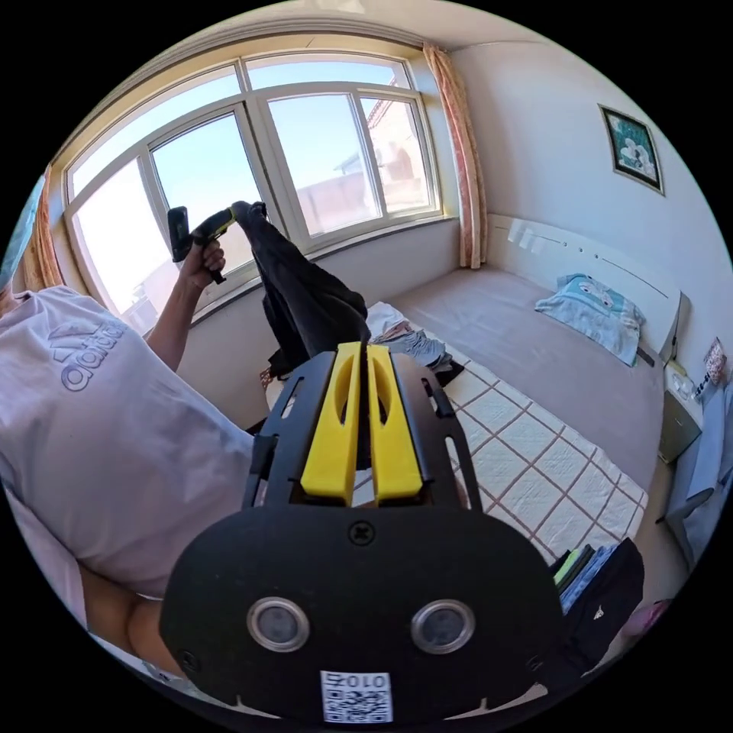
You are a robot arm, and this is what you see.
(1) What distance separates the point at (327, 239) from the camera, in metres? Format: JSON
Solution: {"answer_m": 1.417}
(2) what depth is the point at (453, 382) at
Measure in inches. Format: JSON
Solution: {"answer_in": 38.6}
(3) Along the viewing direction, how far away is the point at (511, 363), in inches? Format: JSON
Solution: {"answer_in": 39.0}
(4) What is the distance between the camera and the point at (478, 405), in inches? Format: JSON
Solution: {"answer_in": 33.9}
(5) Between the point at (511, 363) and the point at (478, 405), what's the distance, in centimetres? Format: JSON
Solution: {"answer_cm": 36.2}
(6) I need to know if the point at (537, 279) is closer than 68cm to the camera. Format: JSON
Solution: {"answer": false}
